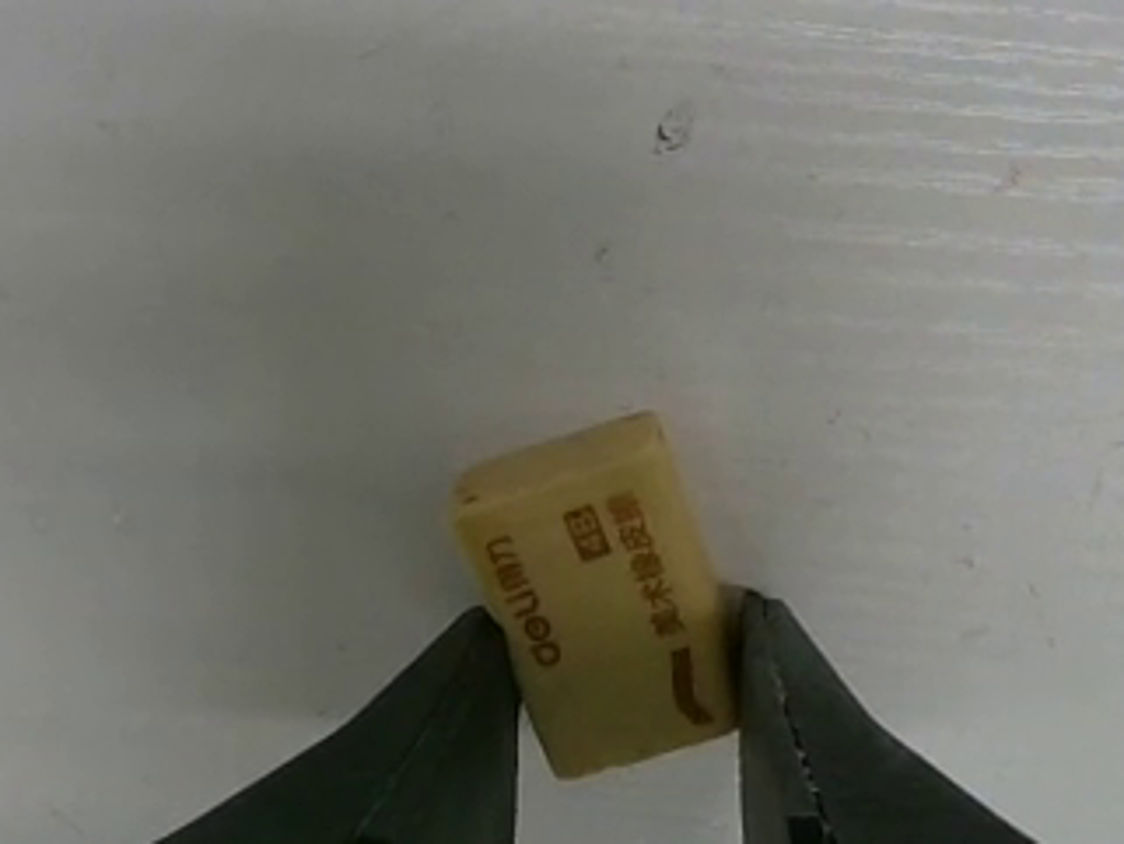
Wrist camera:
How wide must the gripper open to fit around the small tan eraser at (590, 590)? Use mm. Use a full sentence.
The width across the small tan eraser at (590, 590) works out to 21 millimeters.
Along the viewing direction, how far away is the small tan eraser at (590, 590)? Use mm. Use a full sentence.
The small tan eraser at (590, 590) appears at a camera distance of 138 millimeters.
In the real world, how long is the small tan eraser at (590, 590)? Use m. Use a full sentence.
Measured end to end, the small tan eraser at (590, 590) is approximately 0.035 meters.
